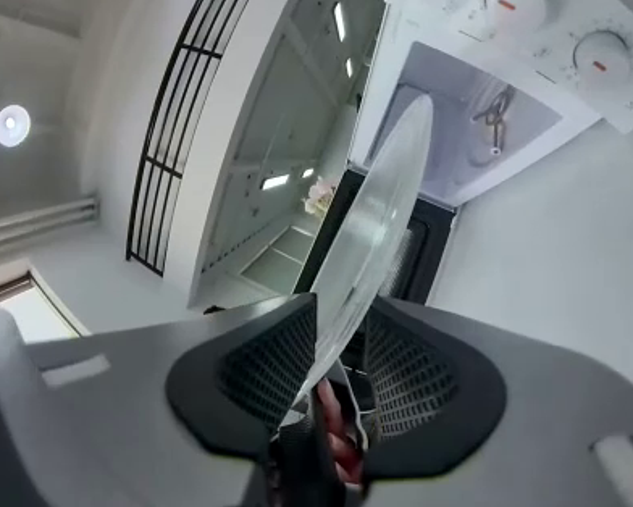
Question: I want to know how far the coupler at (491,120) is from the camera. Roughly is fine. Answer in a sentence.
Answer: It's about 29 centimeters away.

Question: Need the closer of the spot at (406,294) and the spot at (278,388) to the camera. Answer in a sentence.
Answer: It's the spot at (278,388).

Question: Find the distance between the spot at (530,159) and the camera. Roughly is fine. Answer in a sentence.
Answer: I'd say 21 centimeters.

